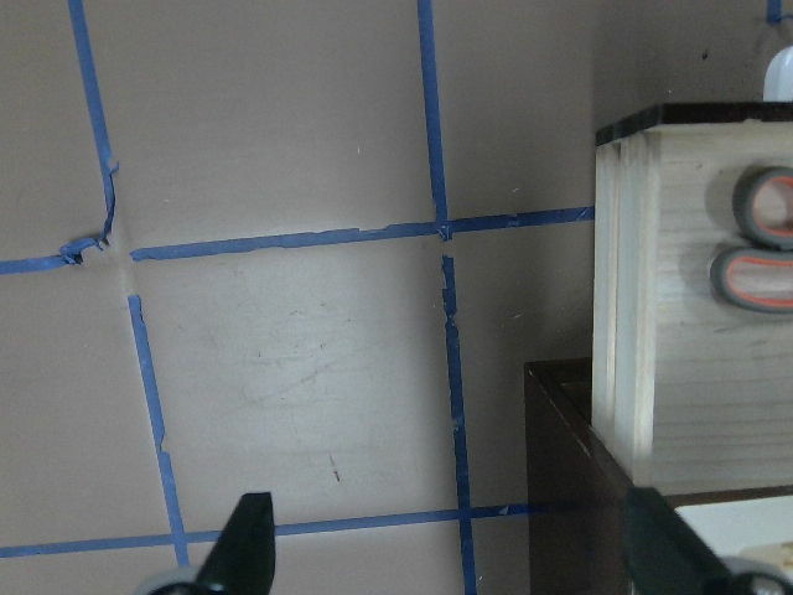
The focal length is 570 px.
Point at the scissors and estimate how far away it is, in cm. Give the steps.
Location: (752, 278)
Endpoints: (751, 176), (751, 309)
Apparent size = 309 - 176 = 133 px
Actual size: about 7.2 cm
Depth = focal length * actual size / apparent size = 570 * 7.2 / 133 = 30.9 cm
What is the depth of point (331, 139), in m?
0.418
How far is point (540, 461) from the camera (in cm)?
41.9
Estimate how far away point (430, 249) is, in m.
0.435
